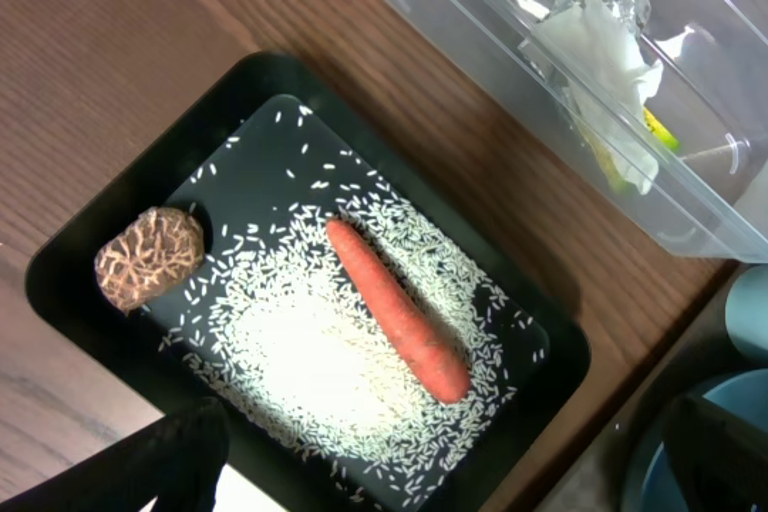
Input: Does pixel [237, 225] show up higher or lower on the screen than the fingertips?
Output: higher
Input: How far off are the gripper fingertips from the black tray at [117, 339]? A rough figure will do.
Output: about 25 cm
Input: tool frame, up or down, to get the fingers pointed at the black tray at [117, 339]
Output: down
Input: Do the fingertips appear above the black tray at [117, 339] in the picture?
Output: no
